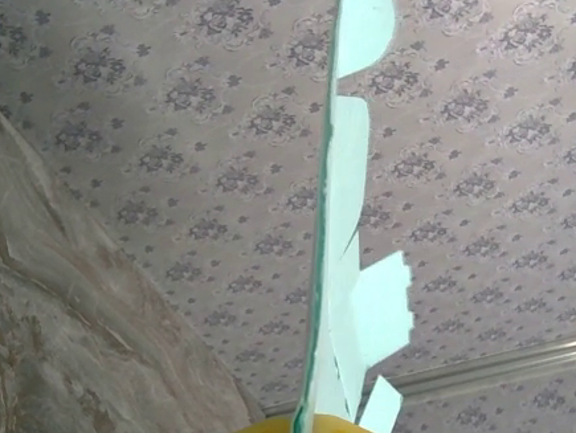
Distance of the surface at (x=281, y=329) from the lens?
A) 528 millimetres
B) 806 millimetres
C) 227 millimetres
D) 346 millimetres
B

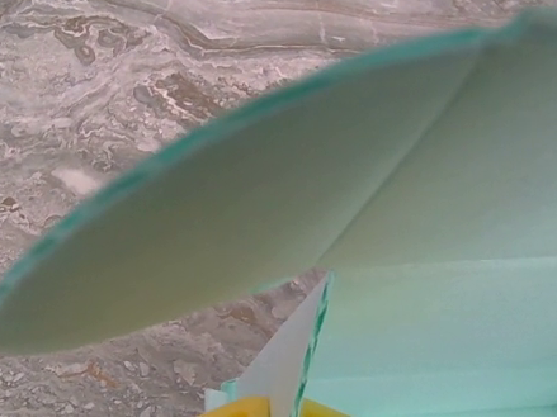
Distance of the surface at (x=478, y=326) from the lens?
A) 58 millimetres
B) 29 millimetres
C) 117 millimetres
C

